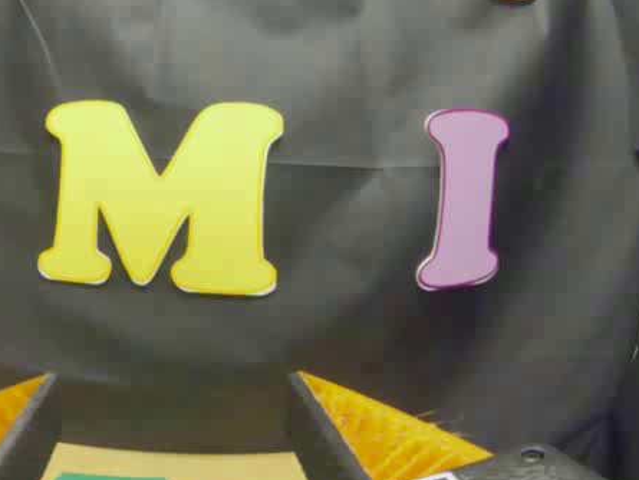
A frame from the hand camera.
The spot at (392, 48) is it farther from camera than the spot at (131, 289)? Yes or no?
yes
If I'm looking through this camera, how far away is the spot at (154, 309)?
approximately 61.6 centimeters
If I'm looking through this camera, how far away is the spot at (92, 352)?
approximately 59.4 centimeters
